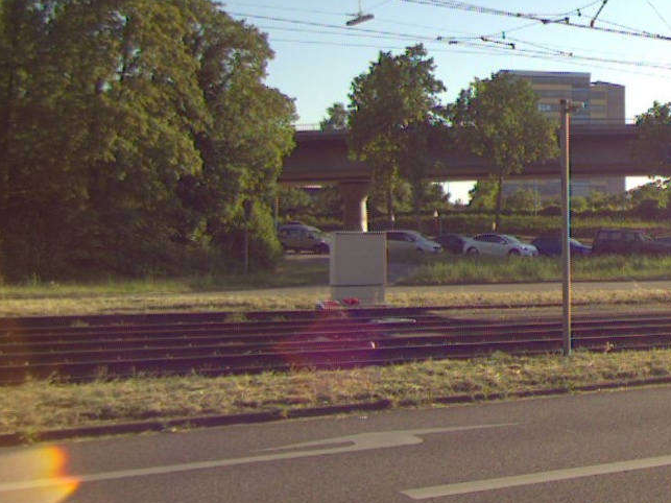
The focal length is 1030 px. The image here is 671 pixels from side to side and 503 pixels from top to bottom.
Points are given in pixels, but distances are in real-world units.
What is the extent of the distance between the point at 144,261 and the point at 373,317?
2050 cm

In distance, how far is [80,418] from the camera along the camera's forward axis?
8952mm

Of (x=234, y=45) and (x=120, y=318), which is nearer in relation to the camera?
(x=120, y=318)

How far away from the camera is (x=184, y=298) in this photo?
21.2 meters

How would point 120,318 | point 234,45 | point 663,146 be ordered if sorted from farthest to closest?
point 663,146 → point 234,45 → point 120,318

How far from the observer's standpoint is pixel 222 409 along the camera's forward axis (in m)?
9.36

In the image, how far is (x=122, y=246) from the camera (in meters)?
39.1

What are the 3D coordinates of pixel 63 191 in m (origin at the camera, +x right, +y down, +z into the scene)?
(-10.30, -2.30, 44.71)

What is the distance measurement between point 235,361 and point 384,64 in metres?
70.7

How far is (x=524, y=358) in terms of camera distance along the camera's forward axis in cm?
1117

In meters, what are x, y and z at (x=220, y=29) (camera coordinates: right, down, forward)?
(-4.33, -8.56, 43.65)

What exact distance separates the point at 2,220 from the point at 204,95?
30.5 ft

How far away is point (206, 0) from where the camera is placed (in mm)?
43686

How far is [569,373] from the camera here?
10.7 meters

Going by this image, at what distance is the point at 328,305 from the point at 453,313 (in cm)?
292

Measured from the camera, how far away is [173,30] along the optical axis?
125 ft

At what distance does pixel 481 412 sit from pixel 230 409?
218 centimetres

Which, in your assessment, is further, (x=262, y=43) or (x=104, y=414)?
(x=262, y=43)

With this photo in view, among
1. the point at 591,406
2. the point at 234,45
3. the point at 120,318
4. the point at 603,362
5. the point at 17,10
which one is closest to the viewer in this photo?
the point at 591,406

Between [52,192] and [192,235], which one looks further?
[192,235]

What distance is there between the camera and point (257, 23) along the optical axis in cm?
4468

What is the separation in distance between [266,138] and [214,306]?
2406cm

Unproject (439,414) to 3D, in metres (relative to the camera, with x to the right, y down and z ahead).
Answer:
(0.88, 1.31, 8.67)
